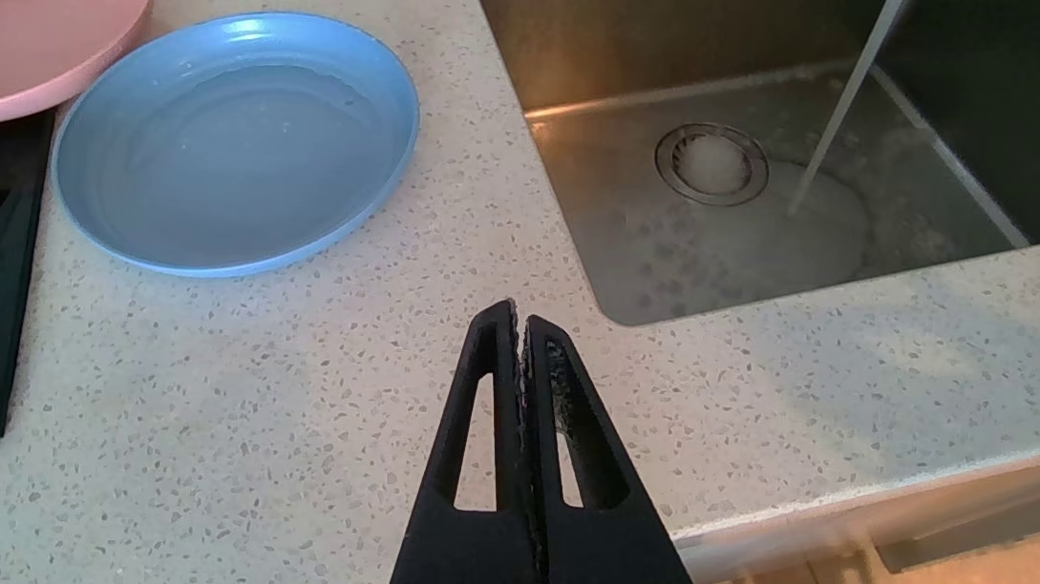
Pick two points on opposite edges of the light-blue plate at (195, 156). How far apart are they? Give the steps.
Actual size ≈ 20.7 cm
Edge pixels: (56, 191), (417, 101)
Apparent size = √((417 - 56)² + (191 - 101)²) = 372 px
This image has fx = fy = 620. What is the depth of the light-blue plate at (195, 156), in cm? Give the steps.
Depth = focal length × actual size / apparent size = 620 × 20.7 / 372 = 34.5 cm
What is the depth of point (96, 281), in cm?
33.1
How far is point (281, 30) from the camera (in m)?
0.401
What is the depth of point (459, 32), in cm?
42.1
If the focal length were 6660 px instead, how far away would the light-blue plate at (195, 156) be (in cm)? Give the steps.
Depth = focal length × actual size / apparent size = 6660 × 20.7 / 372 = 370.6 cm
